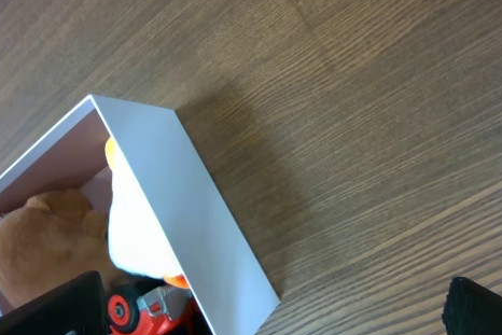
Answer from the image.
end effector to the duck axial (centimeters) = 13
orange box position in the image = not in frame
